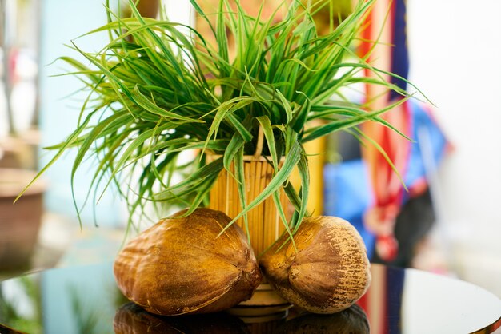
Measure longest side of the yellow bamboo planter seen at <257, 224>.
a) 12 centimetres
b) 25 centimetres
b) 25 centimetres
Tell me the width of the yellow bamboo planter seen at <257, 224> in the real world.
a) 12 centimetres
b) 18 centimetres
a) 12 centimetres
The brown coconut shell seen at <187, 266>: how wide?
a) 2 centimetres
b) 4 centimetres
c) 14 centimetres
d) 8 centimetres
c) 14 centimetres
Find the depth of the brown coconut shell seen at <187, 266>.
a) 137 centimetres
b) 78 centimetres
a) 137 centimetres
